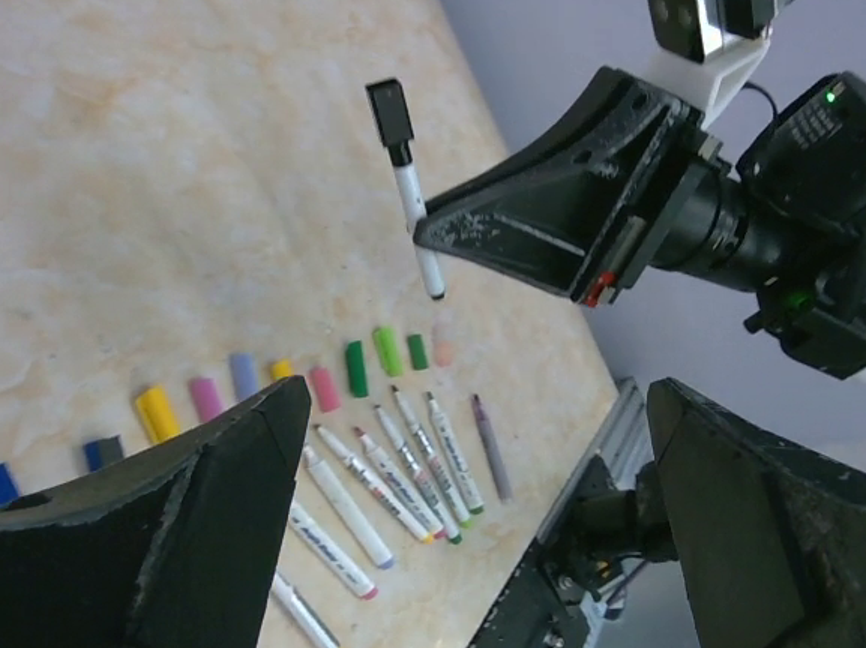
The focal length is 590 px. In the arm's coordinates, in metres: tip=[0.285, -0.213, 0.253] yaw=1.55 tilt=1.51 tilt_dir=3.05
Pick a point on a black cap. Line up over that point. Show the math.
Black cap: at (386, 95)
Where the gripper would land: (109, 543)
Offset right in the picture ≈ -0.025 m (as if seen from straight overhead; perspective puts the point's pixel right of the landing spot)
Offset up in the picture ≈ 0.126 m
Picture right, in the arm's axes = (cos(yaw), sin(yaw)) = (cos(1.55), sin(1.55)) = (0.021, 1.000)
Picture up, in the arm's axes = (-sin(yaw), cos(yaw)) = (-1.000, 0.021)
Move = offset right · picture right + offset up · picture up = -0.025 · (0.021, 1.000) + 0.126 · (-1.000, 0.021) = (-0.127, -0.022) m
Target = tip + move = (0.285, -0.213) + (-0.127, -0.022) = (0.158, -0.235) m
Distance to move = √((-0.127)² + (-0.022)²) = 0.129 m
Lined up before moving (within 0.02 m)? 0.129 ≥ 0.02, so no
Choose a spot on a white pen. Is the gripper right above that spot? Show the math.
White pen: at (312, 534)
Where the gripper would land: (109, 543)
Offset right in the picture ≈ 0.112 m
Offset up in the picture ≈ 0.027 m
Picture right, in the arm's axes = (cos(yaw), sin(yaw)) = (cos(1.55), sin(1.55)) = (0.021, 1.000)
Picture up, in the arm's axes = (-sin(yaw), cos(yaw)) = (-1.000, 0.021)
Move = offset right · picture right + offset up · picture up = 0.112 · (0.021, 1.000) + 0.027 · (-1.000, 0.021) = (-0.025, 0.113) m
Target = tip + move = (0.285, -0.213) + (-0.025, 0.113) = (0.260, -0.100) m
Distance to move = √((-0.025)² + 0.113²) = 0.116 m
Lined up (within 0.02 m)? 0.116 ≥ 0.02, so no
